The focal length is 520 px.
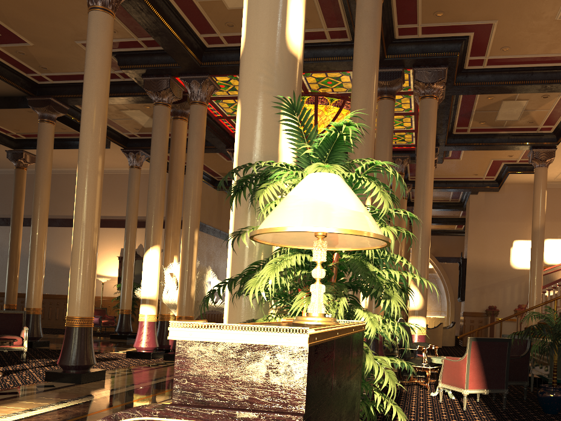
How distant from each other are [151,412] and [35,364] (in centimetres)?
966

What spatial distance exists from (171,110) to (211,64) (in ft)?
6.68

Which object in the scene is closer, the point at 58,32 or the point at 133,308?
the point at 58,32

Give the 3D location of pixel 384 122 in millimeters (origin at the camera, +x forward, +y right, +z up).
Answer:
(10501, 2021, 1699)

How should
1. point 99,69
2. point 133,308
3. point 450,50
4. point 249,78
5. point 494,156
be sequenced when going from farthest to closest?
point 133,308 > point 494,156 > point 450,50 > point 99,69 > point 249,78

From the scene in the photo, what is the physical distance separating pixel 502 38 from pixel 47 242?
60.5ft

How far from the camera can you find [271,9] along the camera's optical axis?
302 cm

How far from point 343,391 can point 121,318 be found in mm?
16269

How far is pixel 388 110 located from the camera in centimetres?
1054

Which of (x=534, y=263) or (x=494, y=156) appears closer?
(x=534, y=263)

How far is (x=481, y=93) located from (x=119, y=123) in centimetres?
995

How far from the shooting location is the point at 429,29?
9.73 m

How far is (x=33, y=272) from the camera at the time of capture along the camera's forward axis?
12924 mm

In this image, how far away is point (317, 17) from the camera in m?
9.71

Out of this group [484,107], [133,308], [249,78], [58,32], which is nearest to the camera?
[249,78]

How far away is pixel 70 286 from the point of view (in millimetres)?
7716

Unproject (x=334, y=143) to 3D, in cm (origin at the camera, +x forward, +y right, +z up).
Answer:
(234, 23, 29)

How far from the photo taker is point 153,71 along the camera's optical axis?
1166 centimetres

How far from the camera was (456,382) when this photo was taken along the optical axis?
6117mm

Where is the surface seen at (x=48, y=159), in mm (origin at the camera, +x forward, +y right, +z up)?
(13479, -5517, 1146)

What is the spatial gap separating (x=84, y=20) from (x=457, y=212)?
1943 centimetres

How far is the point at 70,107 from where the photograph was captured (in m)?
14.8

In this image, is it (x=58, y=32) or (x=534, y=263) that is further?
(x=534, y=263)
